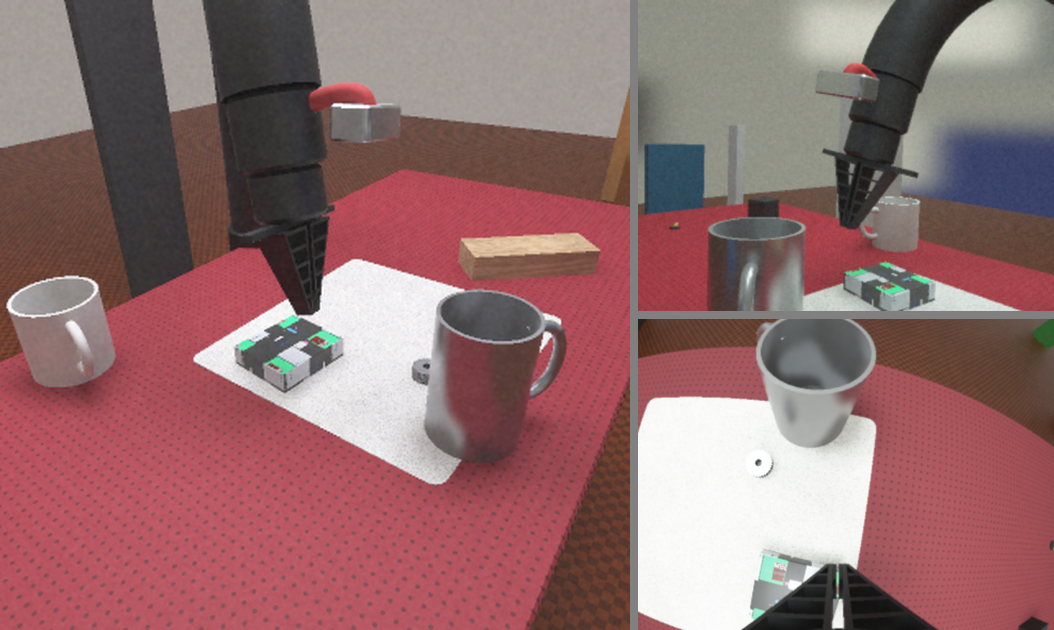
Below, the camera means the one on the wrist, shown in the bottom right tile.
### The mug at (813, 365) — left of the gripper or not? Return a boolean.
true

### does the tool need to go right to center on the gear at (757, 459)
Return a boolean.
false

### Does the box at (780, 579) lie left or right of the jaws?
left

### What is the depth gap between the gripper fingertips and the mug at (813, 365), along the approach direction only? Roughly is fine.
8 centimetres

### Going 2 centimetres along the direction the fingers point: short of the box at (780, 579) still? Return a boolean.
true

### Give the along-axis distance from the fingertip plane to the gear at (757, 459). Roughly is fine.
8 centimetres

